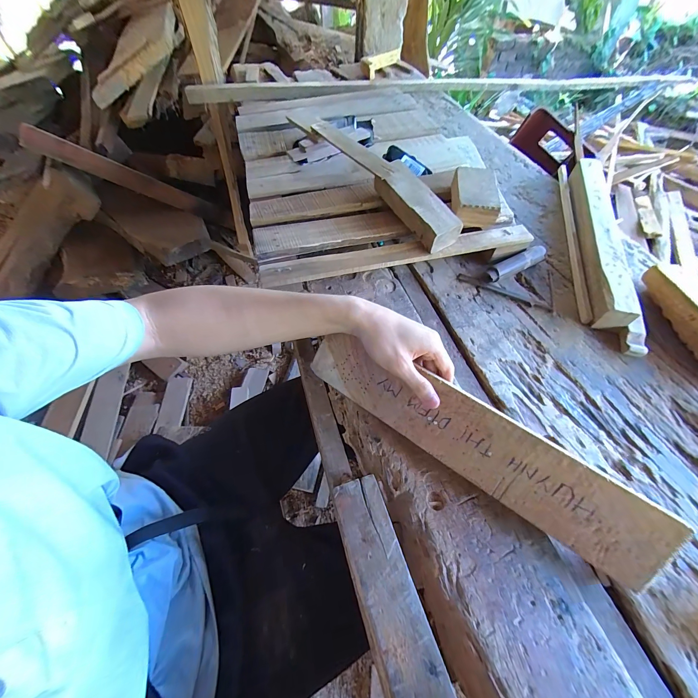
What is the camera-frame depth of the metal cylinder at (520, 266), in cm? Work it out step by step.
Edges: (490, 276), (546, 250)
Physical size parallel to the image plane ≈ 11.0 cm
Size in pixels = sqrt((546 - 490)^2 + (276 - 250)^2) = 62 px
Focal length ≈ 300 px
Distance from the camera = focal length * physical size / size in pixels = 300 * 11.0 / 62 = 53.2 cm
